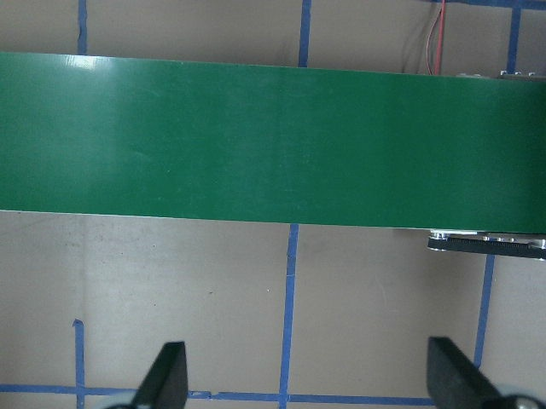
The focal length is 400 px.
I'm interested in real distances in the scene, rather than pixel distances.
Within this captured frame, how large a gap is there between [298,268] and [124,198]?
209 mm

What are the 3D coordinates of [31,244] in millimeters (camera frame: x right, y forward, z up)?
(-280, 455, -47)

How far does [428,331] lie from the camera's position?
484 millimetres

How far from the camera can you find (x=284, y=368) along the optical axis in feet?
1.584

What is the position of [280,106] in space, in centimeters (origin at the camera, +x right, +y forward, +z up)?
(0.5, 37.5, 9.3)

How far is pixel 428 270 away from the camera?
1.556 ft

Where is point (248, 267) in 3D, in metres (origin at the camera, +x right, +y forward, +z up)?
(-0.031, 0.467, -0.075)

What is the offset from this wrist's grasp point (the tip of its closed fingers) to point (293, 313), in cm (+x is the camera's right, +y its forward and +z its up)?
(1.0, 31.5, -7.3)

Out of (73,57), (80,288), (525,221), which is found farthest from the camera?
(80,288)

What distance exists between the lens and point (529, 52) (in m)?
0.446

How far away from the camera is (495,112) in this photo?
1.251 feet

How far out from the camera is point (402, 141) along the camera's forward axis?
0.382 meters

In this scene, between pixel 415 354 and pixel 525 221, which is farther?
pixel 415 354

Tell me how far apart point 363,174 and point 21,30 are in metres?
0.396

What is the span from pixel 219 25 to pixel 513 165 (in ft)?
1.104

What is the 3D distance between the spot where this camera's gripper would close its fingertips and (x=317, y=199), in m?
0.237

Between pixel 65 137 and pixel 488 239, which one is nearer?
pixel 65 137

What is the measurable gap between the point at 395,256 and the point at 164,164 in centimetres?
28.4

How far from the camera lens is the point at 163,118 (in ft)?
1.227

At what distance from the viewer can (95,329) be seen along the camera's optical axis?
18.51 inches

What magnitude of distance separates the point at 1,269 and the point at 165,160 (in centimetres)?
25.6

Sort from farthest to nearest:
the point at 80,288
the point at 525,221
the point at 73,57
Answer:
1. the point at 80,288
2. the point at 525,221
3. the point at 73,57

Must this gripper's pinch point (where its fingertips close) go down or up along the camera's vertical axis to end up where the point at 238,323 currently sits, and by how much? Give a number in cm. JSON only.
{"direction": "down", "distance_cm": 8.5}

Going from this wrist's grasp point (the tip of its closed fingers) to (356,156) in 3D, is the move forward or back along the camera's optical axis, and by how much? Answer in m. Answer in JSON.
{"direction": "forward", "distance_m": 0.223}

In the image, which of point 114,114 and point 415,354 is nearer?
point 114,114

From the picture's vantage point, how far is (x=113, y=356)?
0.475 m

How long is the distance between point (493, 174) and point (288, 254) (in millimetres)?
231
